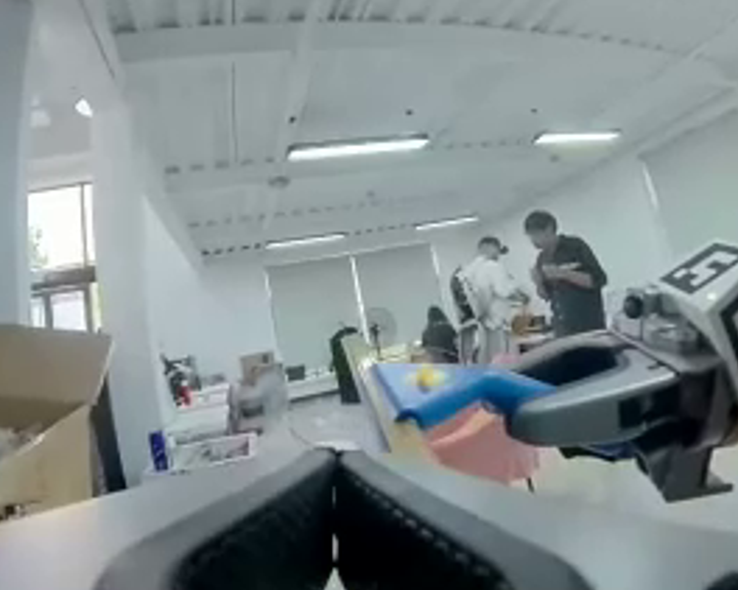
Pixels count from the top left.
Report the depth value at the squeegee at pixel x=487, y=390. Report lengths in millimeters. Approximately 239 mm.
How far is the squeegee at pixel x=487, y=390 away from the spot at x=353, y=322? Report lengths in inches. I'd say 211 in.
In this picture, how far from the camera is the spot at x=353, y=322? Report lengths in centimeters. Around 559 cm.
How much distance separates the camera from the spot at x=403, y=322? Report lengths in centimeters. Roughly 536 cm from the viewpoint.
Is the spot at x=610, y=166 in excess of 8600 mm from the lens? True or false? False.
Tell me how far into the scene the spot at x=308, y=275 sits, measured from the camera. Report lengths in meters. It's roughly 5.38 m from the lens.
